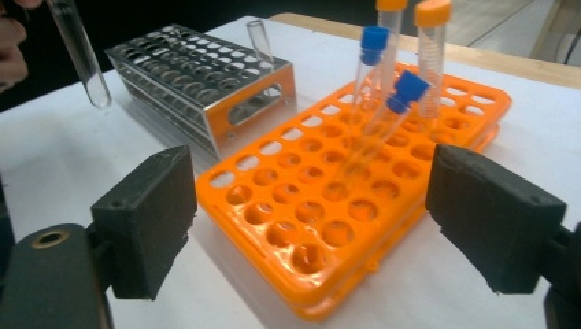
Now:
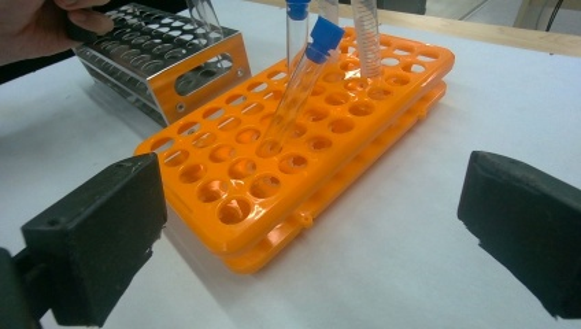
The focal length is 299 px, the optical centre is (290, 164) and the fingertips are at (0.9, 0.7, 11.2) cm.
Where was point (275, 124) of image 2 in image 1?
[343, 168]
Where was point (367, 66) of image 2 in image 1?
[426, 107]
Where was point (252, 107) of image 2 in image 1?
[311, 144]
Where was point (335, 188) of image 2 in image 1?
[400, 234]
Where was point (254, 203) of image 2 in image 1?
[328, 252]
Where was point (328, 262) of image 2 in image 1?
[393, 311]
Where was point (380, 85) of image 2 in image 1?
[438, 127]
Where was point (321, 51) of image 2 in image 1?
[403, 102]
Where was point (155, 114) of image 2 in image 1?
[200, 138]
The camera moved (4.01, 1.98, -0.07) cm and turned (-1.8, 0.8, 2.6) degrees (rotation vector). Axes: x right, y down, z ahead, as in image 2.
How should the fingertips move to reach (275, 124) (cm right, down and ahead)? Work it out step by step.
Same point in image 1: (343, 168)
Lens distortion: small
Without the rotation = (343, 168) rotated by (1.8, -0.8, -2.6) degrees = (339, 156)
Parallax in x = 339 - 275 = 64 px
Pixels from centre = 339 - 290 = 49 px
Depth = (focal length · move right - pixels from centre · move ahead) / parallax = (299 · 4.01 - 49 · (-0.07)) / 64 = (1198.99 - (-3.43)) / 64 = 1202.42 / 64 = 18.8 cm
Right of the camera = (x - centre x) · depth / focal length = (275 - 290) · 18.8 / 299 = -0.9 cm
Down from the camera = (y - centre y) · depth / focal length = (124 - 164) · 18.8 / 299 = -2.5 cm
Offset = (right, down, depth) - fingertips = (-0.9, -2.5, 18.8) - (0.9, 0.7, 11.2) = (-1.8, -3.2, 7.6) cm
Would the fingertips close on that exact spot? no
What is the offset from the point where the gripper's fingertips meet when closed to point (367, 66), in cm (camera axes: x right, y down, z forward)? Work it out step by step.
Same point in image 1: (426, 107)
Lens distortion: small
Without the rotation = (426, 107) rotated by (1.8, -0.8, -2.6) degrees = (419, 92)
Parallax in x = 419 - 367 = 52 px
Pixels from centre = 419 - 290 = 129 px
Depth = (focal length · move right - pixels from centre · move ahead) / parallax = (299 · 4.01 - 129 · (-0.07)) / 52 = (1198.99 - (-9.03)) / 52 = 1208.02 / 52 = 23.2 cm
Right of the camera = (x - centre x) · depth / focal length = (367 - 290) · 23.2 / 299 = 6.0 cm
Down from the camera = (y - centre y) · depth / focal length = (66 - 164) · 23.2 / 299 = -7.6 cm
Offset = (right, down, depth) - fingertips = (6.0, -7.6, 23.2) - (0.9, 0.7, 11.2) = (5.1, -8.3, 12.0) cm
Would the fingertips close on that exact spot? no
